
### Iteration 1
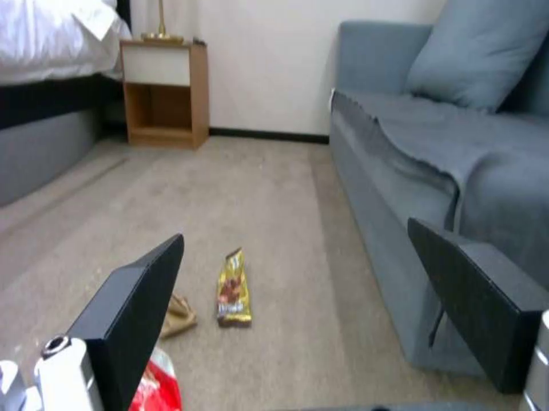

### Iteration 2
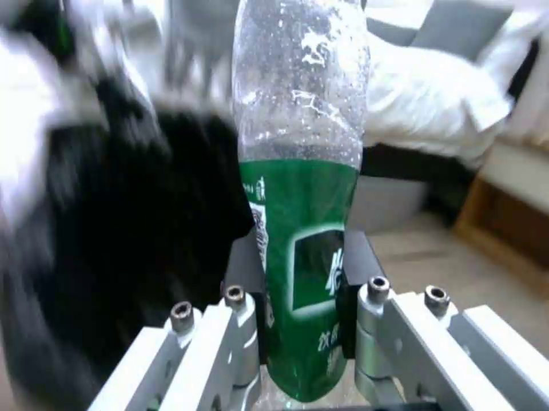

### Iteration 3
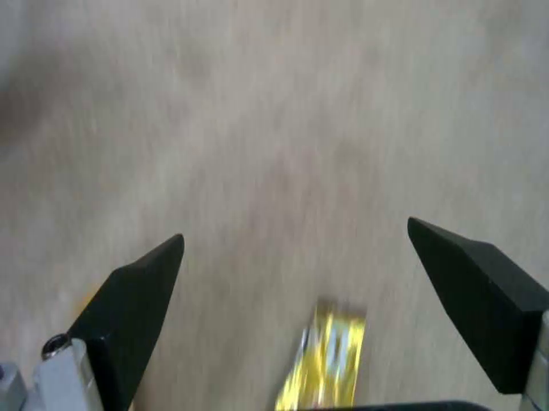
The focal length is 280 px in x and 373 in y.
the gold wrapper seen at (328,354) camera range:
0.9 ft
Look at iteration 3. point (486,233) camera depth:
1.3 ft
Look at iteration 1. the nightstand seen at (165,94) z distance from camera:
6.0 ft
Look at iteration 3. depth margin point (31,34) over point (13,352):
0.5 ft
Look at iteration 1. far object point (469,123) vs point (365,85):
Point (365,85)
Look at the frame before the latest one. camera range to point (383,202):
3.9 ft
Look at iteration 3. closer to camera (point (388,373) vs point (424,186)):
Point (388,373)
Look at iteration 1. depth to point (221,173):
4.5 ft
